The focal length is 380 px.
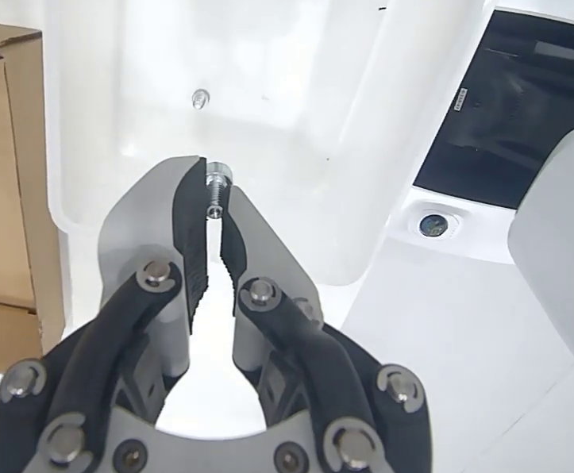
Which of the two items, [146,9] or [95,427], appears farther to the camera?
[146,9]

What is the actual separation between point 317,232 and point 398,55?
0.513 ft

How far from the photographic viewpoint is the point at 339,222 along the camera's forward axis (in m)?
0.341

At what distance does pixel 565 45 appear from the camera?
65.1cm

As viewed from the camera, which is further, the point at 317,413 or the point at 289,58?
the point at 289,58

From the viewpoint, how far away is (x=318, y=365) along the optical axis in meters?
0.080

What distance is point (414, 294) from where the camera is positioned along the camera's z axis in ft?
4.634

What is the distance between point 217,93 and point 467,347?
157.1 centimetres

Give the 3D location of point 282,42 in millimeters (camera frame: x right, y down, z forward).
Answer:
(-2, -134, 253)

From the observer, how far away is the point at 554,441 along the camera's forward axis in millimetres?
2035

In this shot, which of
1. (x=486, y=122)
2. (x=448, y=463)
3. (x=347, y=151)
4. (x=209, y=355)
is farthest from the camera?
(x=448, y=463)

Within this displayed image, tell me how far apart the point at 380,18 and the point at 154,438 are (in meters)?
0.272

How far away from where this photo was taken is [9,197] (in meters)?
0.302

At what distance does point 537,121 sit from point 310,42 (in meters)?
0.625

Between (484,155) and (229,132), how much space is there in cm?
63.9

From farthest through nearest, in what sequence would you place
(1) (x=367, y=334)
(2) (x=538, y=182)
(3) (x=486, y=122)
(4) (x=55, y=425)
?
(1) (x=367, y=334), (3) (x=486, y=122), (2) (x=538, y=182), (4) (x=55, y=425)

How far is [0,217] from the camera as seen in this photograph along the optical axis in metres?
0.313

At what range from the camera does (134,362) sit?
0.079 m

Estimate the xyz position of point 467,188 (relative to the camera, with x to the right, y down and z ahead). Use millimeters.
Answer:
(328, -90, 761)

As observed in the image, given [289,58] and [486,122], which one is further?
[486,122]

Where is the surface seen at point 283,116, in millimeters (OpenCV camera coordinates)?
(-2, -91, 285)

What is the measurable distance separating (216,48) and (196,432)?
1.641 feet

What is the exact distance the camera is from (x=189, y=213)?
117mm
